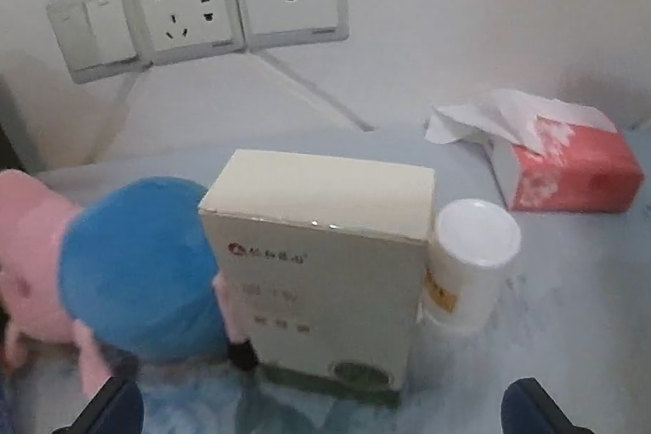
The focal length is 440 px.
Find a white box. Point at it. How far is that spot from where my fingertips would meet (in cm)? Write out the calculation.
Where the fingertips would meet: pixel (326, 374), depth ≈ 12.9 cm
White box: pixel (325, 266), depth ≈ 14.5 cm
Forward = object depth - fingertip depth = 14.5 - 12.9 = 1.6 cm
Right of the fingertips ≈ 0.0 cm
Down from the fingertips ≈ -3.2 cm
Total distance = √(forward² + right² + down²) = √(1.6² + 0.0² + (-3.2)²) = 3.6 cm
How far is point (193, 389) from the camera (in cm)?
24.4
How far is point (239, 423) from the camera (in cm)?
22.9
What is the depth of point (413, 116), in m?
0.385
